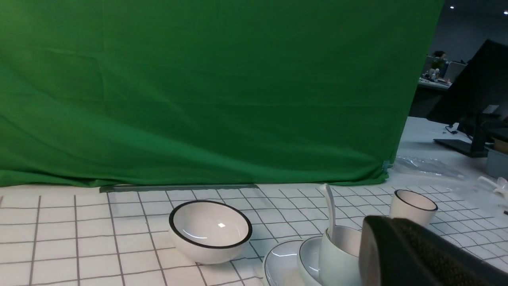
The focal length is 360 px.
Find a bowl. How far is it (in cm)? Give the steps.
Pixel: (210, 228)
Edges: (169, 232), (251, 232)
Size in pixels = 251 - 169 = 82 px
True size ≈ 10.7 cm
Distance from the camera = focal length × true size / size in pixels = 360 × 10.7 / 82 = 47.0 cm
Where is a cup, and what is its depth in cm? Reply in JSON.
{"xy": [413, 207], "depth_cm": 64.1}
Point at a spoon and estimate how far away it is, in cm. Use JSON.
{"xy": [332, 213], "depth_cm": 46.0}
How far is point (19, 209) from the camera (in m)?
0.500
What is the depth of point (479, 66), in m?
1.365
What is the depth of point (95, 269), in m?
0.429
